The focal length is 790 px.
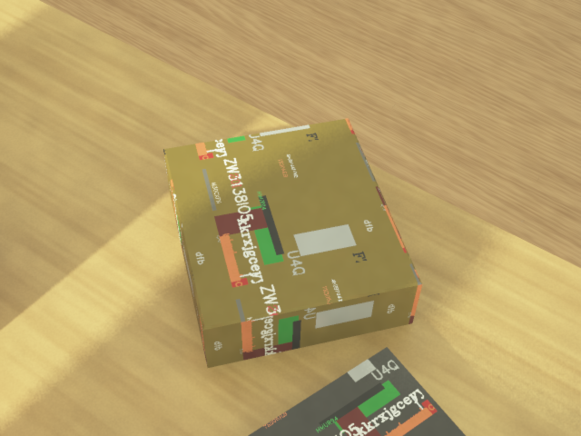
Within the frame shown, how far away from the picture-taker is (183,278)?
1.022 ft

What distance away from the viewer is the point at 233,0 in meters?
1.47

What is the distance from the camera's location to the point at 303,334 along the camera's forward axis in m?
0.28

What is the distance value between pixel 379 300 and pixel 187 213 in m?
0.08

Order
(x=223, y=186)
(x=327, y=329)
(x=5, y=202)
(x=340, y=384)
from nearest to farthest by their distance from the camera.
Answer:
(x=340, y=384) → (x=327, y=329) → (x=223, y=186) → (x=5, y=202)

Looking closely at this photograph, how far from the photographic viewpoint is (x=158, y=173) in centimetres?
34.8

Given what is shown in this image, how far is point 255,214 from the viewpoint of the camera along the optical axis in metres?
0.30

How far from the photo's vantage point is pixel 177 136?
1.191 ft

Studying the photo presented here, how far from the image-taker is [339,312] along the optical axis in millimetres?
279

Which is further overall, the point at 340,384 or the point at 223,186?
the point at 223,186

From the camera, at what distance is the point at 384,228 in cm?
29.4

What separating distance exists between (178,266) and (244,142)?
0.188 ft

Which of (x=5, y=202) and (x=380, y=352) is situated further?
(x=5, y=202)

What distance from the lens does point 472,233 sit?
32.9 cm

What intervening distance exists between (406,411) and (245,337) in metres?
0.06

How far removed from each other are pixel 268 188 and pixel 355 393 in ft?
0.29

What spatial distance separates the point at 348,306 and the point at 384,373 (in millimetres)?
27

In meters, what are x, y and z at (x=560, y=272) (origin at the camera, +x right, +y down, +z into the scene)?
(0.109, 0.022, 0.317)

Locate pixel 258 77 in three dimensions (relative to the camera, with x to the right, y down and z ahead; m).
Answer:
(-0.055, -0.237, 1.331)

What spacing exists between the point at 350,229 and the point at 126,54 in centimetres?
17.4

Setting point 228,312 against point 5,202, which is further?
point 5,202

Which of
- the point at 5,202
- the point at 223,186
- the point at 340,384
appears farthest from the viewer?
the point at 5,202

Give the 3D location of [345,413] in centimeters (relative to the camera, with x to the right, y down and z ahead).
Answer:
(1.8, 6.4, 25.8)
